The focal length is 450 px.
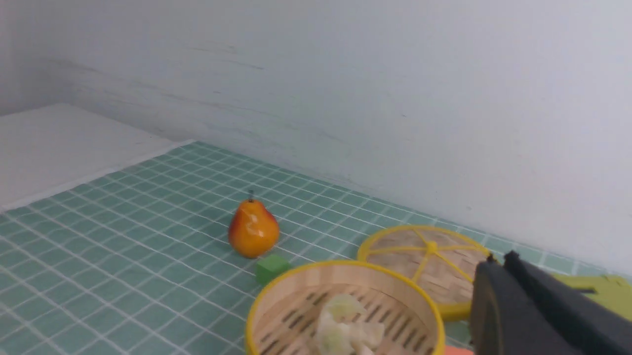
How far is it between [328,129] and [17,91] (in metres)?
1.085

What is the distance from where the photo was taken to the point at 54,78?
128.1 centimetres

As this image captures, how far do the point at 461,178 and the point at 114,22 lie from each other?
2.842 feet

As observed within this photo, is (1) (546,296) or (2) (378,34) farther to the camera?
(2) (378,34)

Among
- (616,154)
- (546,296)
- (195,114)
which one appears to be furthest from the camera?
(195,114)

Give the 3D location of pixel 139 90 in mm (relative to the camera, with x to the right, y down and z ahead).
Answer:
(-459, -236, 1112)

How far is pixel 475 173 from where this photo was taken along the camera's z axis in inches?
29.71

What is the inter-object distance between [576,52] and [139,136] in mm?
966

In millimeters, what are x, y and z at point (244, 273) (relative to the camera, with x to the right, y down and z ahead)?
(-120, 131, 665)

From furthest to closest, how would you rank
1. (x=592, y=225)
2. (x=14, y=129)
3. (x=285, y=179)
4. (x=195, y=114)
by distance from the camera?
(x=14, y=129) > (x=195, y=114) > (x=285, y=179) > (x=592, y=225)

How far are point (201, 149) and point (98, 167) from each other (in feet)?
0.779

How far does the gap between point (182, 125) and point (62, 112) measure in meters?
0.472

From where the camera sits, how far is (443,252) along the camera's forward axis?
66.4 centimetres

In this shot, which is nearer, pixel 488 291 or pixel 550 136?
pixel 488 291

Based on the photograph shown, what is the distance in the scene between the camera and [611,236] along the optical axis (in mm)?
681

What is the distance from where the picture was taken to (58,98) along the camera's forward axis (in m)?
1.308

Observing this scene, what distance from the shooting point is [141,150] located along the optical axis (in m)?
1.054

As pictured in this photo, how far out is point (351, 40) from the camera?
30.74 inches

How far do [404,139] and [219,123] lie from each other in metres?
0.444

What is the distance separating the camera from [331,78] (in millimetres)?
829

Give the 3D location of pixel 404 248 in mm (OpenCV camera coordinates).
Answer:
(120, 95, 676)

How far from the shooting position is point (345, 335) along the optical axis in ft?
1.714
